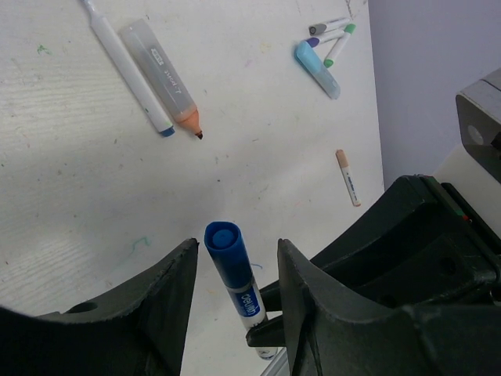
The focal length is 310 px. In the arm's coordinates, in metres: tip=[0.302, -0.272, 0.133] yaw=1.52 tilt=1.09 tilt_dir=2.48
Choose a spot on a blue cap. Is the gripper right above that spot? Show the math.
Blue cap: at (223, 239)
Going straight down, the gripper lands at: (121, 218)
Error right in the image ≈ -0.020 m (as if seen from straight overhead; perspective puts the point's pixel right of the landing spot)
Error up in the image ≈ 0.005 m (as if seen from straight overhead; perspective puts the point's pixel below the landing spot)
Image right, in the arm's axes = (cos(yaw), sin(yaw)) = (cos(1.52), sin(1.52)) = (0.051, 0.999)
Image up, in the arm's axes = (-sin(yaw), cos(yaw)) = (-0.999, 0.051)
Move = error right × image right + error up × image up = -0.020 × (0.051, 0.999) + 0.005 × (-0.999, 0.051) = (-0.006, -0.020) m
Target = tip + move = (0.302, -0.272) + (-0.006, -0.020) = (0.296, -0.292) m
Distance to move = √((-0.006)² + (-0.020)²) = 0.021 m
Lined up (within 0.02 m)? 0.021 ≥ 0.02, so no
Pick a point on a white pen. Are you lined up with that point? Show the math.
White pen: at (340, 154)
Going straight down, the gripper lands at: (121, 218)
Error right in the image ≈ 0.361 m
Error up in the image ≈ 0.073 m
Image right, in the arm's axes = (cos(yaw), sin(yaw)) = (cos(1.52), sin(1.52)) = (0.051, 0.999)
Image up, in the arm's axes = (-sin(yaw), cos(yaw)) = (-0.999, 0.051)
Move = error right × image right + error up × image up = 0.361 × (0.051, 0.999) + 0.073 × (-0.999, 0.051) = (-0.055, 0.364) m
Target = tip + move = (0.302, -0.272) + (-0.055, 0.364) = (0.247, 0.092) m
Distance to move = √((-0.055)² + 0.364²) = 0.368 m
Lined up (within 0.02 m)? 0.368 ≥ 0.02, so no
